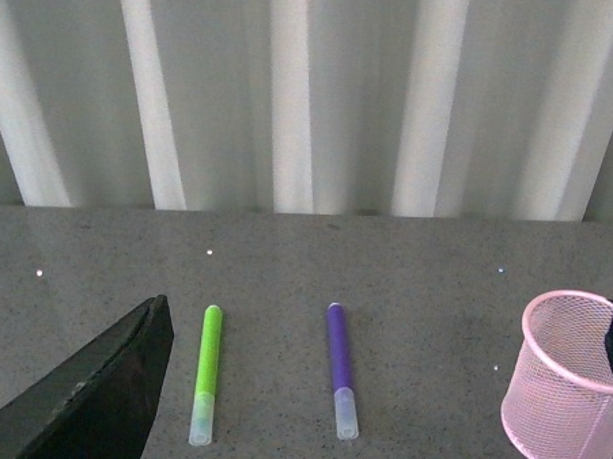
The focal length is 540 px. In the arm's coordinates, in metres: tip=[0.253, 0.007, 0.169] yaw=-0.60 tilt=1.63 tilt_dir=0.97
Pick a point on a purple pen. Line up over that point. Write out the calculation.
Purple pen: pixel (340, 367)
Spot straight below the gripper: below the image
Offset right in the image ≈ 0.001 m
Offset up in the image ≈ 0.253 m
Image right, in the arm's axes = (cos(yaw), sin(yaw)) = (cos(-0.60), sin(-0.60)) = (0.825, -0.565)
Image up, in the arm's axes = (-sin(yaw), cos(yaw)) = (0.565, 0.825)
Move = offset right * image right + offset up * image up = 0.001 * (0.825, -0.565) + 0.253 * (0.565, 0.825) = (0.144, 0.208) m
New position = tip + move = (0.253, 0.007) + (0.144, 0.208) = (0.397, 0.215) m
Distance to move = sqrt(0.144^2 + 0.208^2) = 0.253 m
Lined up to begin with (within 0.02 m)? 0.253 >= 0.02, so no
